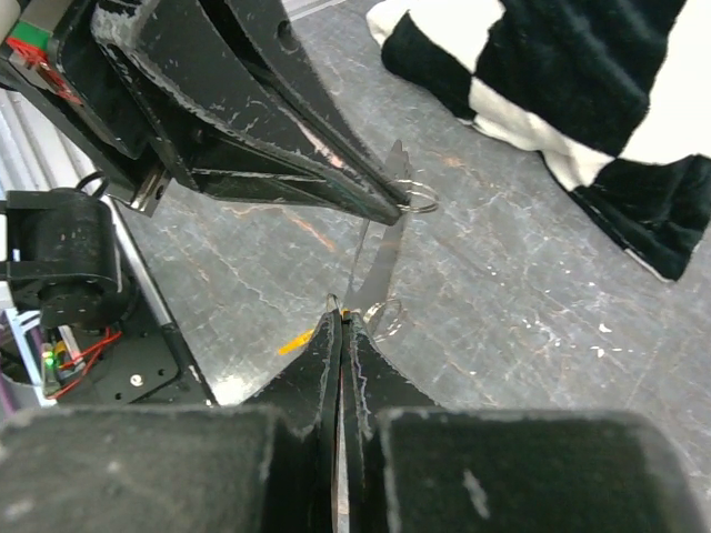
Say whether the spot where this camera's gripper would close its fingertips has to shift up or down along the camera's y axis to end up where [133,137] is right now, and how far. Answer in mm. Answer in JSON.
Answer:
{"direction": "up", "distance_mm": 53}

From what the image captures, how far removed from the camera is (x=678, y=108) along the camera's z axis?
0.423 meters

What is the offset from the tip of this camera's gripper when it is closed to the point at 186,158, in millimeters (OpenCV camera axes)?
(-52, -53, 10)

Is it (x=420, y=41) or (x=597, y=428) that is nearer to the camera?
(x=597, y=428)

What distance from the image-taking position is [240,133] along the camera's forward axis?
13.2 cm

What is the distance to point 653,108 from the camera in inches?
16.47

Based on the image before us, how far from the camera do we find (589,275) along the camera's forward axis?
0.490m

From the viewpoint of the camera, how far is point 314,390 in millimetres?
87

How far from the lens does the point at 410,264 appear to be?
0.481 meters

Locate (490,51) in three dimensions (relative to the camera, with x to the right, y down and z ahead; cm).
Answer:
(12.4, -19.7, 44.2)

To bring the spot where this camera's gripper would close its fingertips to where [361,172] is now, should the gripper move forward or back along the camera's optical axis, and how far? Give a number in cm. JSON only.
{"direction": "forward", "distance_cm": 1.9}

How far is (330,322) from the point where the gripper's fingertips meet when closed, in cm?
1.4

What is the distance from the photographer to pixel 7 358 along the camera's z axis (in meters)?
0.422

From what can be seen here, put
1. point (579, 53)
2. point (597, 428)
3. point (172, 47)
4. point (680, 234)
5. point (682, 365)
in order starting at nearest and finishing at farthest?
point (597, 428) → point (172, 47) → point (579, 53) → point (682, 365) → point (680, 234)

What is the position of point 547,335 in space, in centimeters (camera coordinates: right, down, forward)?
(18.5, 6.7, 46.5)

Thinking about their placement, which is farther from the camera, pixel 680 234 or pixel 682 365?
pixel 680 234

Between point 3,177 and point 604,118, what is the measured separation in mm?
588

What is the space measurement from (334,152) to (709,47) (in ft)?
1.357

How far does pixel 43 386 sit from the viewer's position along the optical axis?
1.329ft

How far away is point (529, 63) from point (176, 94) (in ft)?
1.307

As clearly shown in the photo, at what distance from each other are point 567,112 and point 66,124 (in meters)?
0.422

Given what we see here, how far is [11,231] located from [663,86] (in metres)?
0.519

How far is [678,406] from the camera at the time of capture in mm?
448

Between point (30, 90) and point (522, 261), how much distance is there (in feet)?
1.492

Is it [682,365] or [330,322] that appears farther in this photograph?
[682,365]

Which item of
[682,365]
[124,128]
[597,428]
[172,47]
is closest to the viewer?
[597,428]

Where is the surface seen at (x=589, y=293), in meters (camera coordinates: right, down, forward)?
(0.234, 0.027, 0.483)
